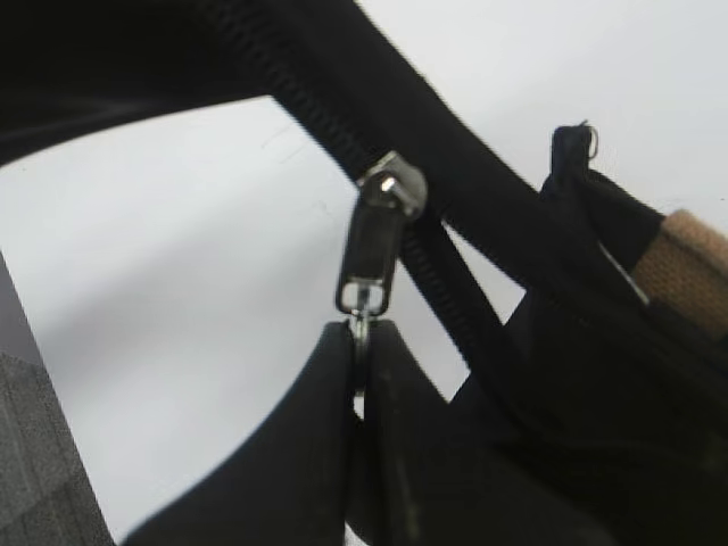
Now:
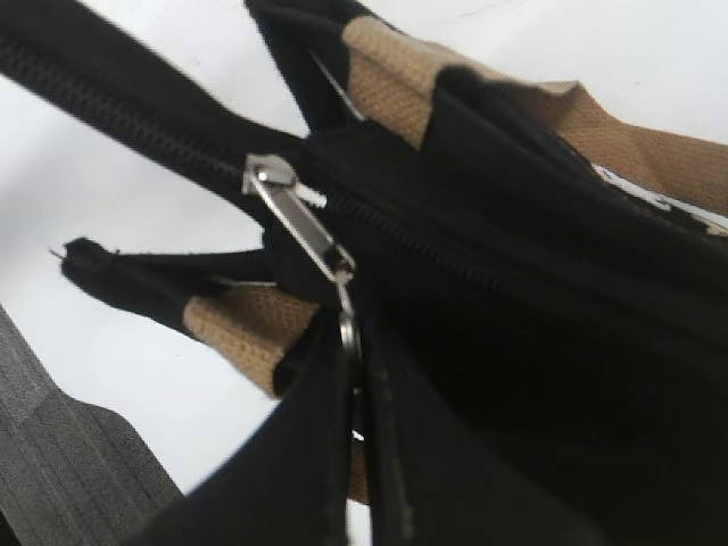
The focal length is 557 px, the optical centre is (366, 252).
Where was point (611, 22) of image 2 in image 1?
out of view
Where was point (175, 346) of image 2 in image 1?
hidden
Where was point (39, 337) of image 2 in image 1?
[105, 458]
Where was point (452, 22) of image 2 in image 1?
hidden
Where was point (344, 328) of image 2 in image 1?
moved
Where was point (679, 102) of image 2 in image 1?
out of view
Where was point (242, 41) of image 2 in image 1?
hidden
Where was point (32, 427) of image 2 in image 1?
[11, 533]
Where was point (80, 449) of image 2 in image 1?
out of view
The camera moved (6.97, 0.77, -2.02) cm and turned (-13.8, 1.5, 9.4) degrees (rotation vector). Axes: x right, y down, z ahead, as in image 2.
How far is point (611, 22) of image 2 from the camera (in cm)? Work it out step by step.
Same point in image 1: out of view, so can't triangulate
Depth ~ 31.0 cm
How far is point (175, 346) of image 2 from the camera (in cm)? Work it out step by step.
Same point in image 1: hidden, so can't triangulate
Depth ~ 34.7 cm
